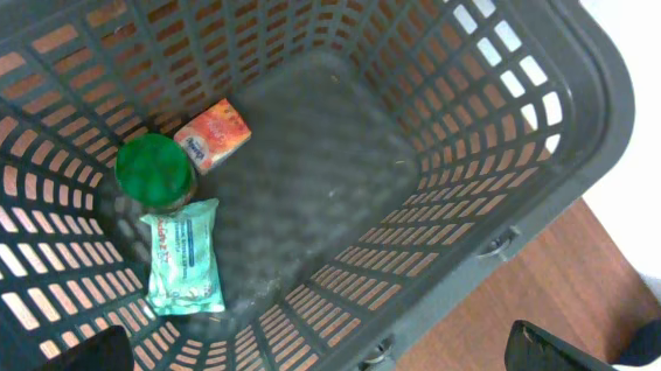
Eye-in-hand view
[request] For alignment with the mint-green packet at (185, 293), what lateral step should the arm take? Use a full sentence.
[reply] In the left-right direction, the mint-green packet is displaced from the claw by 14 centimeters to the left.
[request] How far does the arm still need to advance before the fingertips are even with the mint-green packet? Use a full sentence.
[reply] The mint-green packet lies ahead of the gripper tips, along the gripper axis, by 25 centimeters.
[request] right shift needed to reach the orange carton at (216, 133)? True or false?
[reply] false
